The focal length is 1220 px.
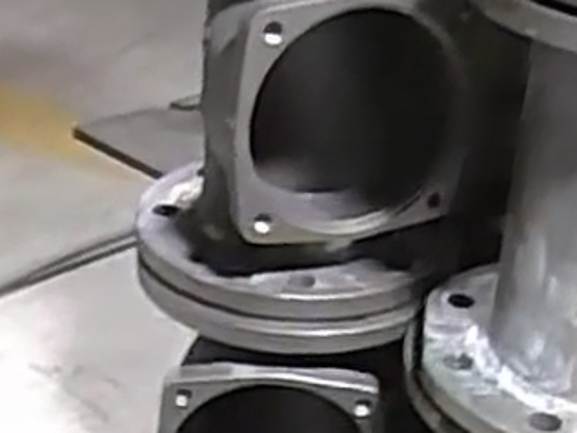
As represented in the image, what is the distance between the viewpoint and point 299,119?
0.786 m

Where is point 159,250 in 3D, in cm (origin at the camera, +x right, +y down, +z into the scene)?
(-8.1, 2.1, 78.1)

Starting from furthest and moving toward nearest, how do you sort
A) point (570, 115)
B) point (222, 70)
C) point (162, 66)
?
point (162, 66) → point (222, 70) → point (570, 115)

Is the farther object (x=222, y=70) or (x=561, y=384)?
(x=222, y=70)

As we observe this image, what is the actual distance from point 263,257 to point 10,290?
20.53 inches

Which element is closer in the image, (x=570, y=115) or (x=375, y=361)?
(x=570, y=115)

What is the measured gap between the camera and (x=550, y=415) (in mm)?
644

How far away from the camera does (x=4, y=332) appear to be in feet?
3.786

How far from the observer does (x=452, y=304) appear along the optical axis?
74.0cm

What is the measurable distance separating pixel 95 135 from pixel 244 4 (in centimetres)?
92.9

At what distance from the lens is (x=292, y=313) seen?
750 mm

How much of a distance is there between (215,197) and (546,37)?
1.038 feet

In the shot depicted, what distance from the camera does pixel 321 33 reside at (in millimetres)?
675

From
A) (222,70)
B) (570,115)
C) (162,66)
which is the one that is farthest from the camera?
(162,66)

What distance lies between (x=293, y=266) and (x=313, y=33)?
0.528ft

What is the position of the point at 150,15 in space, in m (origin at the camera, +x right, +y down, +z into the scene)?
(-0.217, -0.318, 1.982)

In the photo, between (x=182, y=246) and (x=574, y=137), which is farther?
(x=182, y=246)

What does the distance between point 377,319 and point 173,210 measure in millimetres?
164

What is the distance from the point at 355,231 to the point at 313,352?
0.081m

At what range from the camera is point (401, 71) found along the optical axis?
0.739 m

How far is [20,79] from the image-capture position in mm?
1706

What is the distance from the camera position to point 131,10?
2.074m

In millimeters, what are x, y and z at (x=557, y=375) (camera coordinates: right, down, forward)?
(146, 86, 649)
